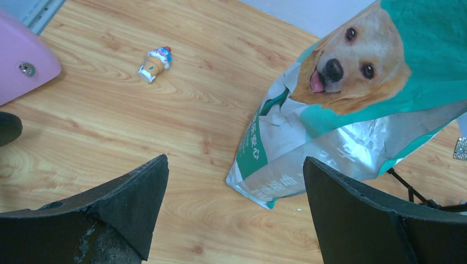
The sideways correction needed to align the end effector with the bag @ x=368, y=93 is 11 centimeters right.
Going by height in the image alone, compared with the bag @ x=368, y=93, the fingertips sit lower.
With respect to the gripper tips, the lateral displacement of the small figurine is 14 centimeters left.
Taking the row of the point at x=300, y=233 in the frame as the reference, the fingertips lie above it.
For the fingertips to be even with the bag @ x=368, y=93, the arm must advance 7 centimeters.
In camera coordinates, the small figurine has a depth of 42 centimeters.
